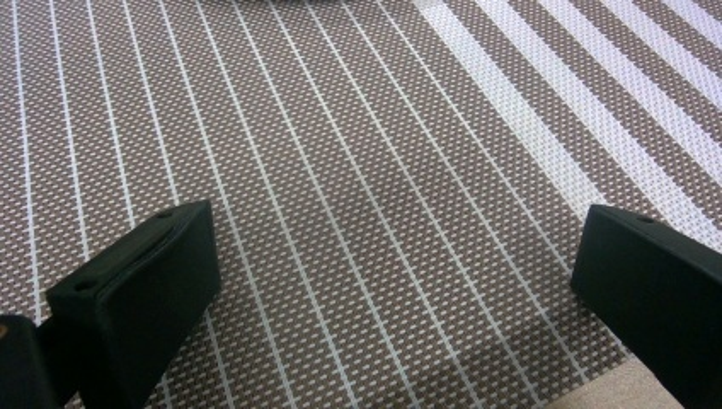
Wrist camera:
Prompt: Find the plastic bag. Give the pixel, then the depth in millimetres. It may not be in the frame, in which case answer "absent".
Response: absent

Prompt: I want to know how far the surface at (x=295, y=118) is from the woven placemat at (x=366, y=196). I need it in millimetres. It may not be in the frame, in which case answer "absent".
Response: Straight line: 36 mm.

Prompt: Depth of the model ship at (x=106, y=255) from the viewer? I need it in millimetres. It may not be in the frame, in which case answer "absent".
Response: absent

